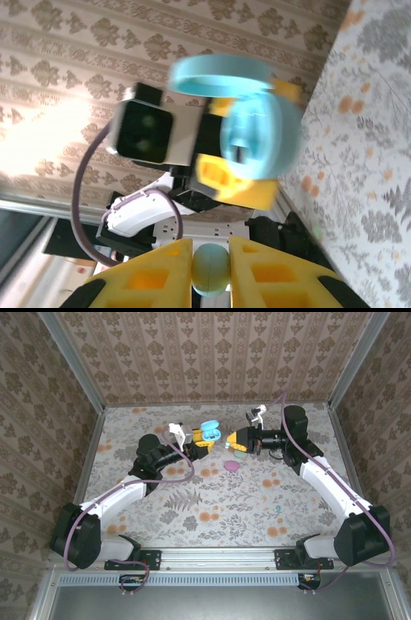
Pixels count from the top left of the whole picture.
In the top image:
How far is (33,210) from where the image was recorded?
0.795 m

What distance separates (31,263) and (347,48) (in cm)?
465.8

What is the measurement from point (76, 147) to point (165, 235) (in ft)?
1.458

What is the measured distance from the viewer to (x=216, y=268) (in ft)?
0.276

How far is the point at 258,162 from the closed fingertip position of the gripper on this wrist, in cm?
3.9

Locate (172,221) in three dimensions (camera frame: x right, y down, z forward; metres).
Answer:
(-0.072, 0.139, 0.514)

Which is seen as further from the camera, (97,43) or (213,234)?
(97,43)

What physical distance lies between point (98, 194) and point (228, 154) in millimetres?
798

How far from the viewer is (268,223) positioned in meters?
0.528

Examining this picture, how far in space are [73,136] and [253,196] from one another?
740 millimetres

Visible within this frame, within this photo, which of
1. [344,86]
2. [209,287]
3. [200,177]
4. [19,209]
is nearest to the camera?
[209,287]

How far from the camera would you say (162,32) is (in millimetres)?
648

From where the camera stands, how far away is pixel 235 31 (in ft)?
2.178

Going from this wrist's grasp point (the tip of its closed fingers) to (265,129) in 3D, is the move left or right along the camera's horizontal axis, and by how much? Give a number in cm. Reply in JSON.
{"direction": "right", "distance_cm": 2.2}

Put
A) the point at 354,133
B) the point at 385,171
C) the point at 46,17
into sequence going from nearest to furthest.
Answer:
the point at 385,171
the point at 354,133
the point at 46,17

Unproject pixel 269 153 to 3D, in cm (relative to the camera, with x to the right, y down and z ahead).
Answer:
(2.4, 0.0, 9.8)

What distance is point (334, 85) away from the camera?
23.16 inches

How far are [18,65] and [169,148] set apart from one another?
0.691 metres

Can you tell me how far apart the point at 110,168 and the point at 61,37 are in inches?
15.26

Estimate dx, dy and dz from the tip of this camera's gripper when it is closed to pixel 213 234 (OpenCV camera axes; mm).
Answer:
(11, 128, 410)

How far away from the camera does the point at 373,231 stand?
0.406 meters

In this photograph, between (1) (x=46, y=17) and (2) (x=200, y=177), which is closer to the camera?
(2) (x=200, y=177)

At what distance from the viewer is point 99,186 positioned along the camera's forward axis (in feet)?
2.678

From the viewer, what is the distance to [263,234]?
1.670ft

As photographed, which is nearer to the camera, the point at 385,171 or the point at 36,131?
the point at 385,171

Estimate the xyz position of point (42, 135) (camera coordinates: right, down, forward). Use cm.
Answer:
(-48.5, -5.3, 72.9)

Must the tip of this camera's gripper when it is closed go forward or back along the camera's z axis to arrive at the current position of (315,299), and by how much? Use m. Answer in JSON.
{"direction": "back", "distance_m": 0.039}
